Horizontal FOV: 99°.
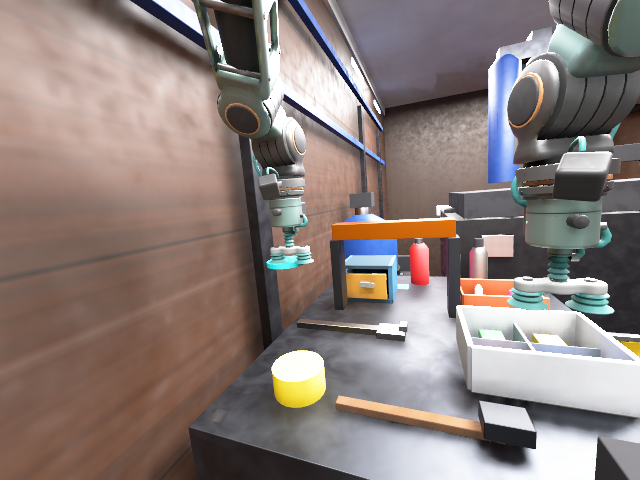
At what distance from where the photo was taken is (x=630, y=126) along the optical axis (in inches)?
98.83

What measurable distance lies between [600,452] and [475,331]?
351 mm

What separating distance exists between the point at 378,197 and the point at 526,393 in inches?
100.48

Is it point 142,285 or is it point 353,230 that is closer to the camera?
point 142,285

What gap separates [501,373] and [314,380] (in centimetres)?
31.6

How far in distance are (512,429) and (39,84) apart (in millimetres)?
749

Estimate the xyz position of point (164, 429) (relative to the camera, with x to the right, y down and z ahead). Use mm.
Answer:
(-276, 337, 485)

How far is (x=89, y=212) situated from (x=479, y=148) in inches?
143.37

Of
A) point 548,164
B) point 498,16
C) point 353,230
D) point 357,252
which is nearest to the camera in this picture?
point 548,164

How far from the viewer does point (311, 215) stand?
1.145m

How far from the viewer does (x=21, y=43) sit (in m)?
0.322

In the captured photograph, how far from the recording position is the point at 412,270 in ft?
3.534

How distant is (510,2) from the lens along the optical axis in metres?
1.625

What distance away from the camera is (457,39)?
6.496 ft

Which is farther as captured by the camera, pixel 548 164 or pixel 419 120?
pixel 419 120

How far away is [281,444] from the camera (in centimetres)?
41.1

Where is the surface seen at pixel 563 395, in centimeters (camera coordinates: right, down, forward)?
(38.3, 24.5, 42.9)

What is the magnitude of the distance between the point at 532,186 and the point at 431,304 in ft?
2.297

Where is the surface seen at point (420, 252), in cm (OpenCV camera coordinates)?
(38.5, 4.8, 104.5)

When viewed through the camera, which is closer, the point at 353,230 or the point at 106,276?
the point at 106,276

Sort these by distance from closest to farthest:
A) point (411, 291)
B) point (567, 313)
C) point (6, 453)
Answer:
point (6, 453), point (567, 313), point (411, 291)

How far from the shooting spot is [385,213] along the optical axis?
3388 mm

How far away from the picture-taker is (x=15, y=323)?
312 mm
